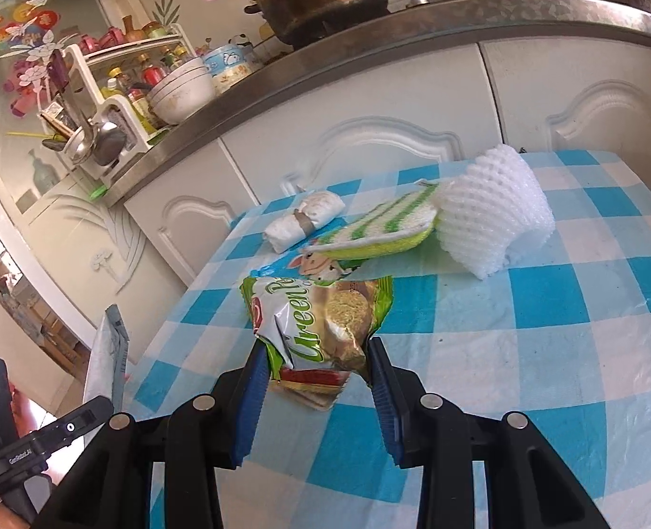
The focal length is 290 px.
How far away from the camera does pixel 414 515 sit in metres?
0.101

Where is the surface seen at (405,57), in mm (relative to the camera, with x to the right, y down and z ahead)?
(100, -256, 287)

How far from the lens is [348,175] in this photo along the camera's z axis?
0.429 m

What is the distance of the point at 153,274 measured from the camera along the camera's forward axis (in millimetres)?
780

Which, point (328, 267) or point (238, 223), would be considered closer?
point (328, 267)

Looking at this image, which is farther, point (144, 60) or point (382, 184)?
point (144, 60)

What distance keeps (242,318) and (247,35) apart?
93.0cm

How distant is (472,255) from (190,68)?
532 millimetres

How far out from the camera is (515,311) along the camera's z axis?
0.167 metres

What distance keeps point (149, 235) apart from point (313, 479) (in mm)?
740

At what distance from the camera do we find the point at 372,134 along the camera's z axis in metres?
0.375

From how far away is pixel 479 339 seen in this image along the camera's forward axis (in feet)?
0.540

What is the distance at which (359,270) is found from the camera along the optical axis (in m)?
0.263

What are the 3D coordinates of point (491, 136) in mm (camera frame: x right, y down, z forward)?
(222, -172, 321)

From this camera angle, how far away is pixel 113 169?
0.534 metres

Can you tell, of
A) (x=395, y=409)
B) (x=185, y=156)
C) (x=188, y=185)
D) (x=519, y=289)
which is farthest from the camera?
(x=188, y=185)

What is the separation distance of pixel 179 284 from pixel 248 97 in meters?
0.687

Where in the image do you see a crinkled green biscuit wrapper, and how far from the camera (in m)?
[320,324], 0.111 m
